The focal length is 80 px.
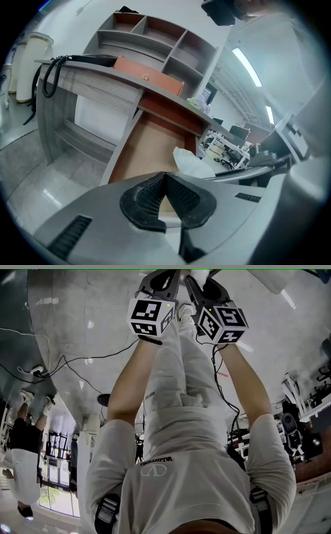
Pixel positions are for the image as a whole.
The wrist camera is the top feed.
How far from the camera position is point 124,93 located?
0.167m

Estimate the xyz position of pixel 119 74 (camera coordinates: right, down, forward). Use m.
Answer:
(-0.090, -0.112, 0.116)

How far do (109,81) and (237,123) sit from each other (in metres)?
6.053

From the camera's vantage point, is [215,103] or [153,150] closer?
[153,150]

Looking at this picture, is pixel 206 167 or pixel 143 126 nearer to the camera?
pixel 206 167

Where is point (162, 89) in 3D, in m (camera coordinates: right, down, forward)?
(-0.008, -0.081, 0.137)

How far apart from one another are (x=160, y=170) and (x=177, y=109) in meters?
0.176

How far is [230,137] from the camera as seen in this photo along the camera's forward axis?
204mm

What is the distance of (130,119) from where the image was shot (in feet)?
0.633

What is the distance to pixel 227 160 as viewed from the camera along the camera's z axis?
263.8 cm

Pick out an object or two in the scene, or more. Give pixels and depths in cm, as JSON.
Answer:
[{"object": "drawer", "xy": [147, 147], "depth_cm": 21.4}]

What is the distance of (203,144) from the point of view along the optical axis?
11.866 ft

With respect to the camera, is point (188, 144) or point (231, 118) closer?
point (188, 144)

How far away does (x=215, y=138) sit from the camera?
263.4cm

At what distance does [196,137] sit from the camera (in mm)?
245

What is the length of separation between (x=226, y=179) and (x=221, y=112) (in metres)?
4.793

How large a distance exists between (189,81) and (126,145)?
0.627m

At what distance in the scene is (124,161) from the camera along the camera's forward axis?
17.0 centimetres
